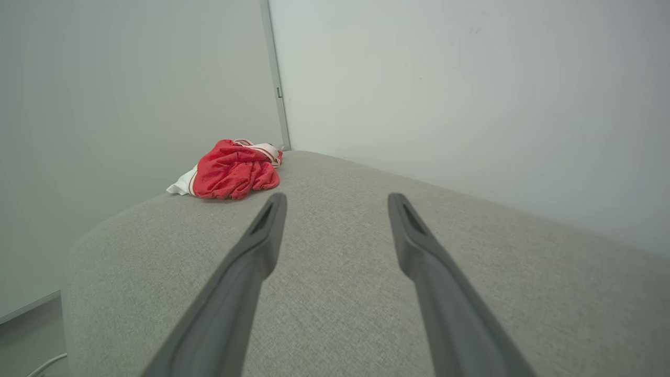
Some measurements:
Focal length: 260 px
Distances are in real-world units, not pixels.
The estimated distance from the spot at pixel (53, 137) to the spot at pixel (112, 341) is 61.3 centimetres.
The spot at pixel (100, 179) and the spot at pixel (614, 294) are 98.2 centimetres apart.
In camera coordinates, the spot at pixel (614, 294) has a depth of 22.4 centimetres.
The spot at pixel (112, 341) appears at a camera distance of 23.1 centimetres.
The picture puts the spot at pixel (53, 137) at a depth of 56.3 centimetres.
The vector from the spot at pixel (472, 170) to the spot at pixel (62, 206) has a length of 99.7 centimetres.
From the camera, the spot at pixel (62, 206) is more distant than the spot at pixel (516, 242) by 30.7 centimetres.
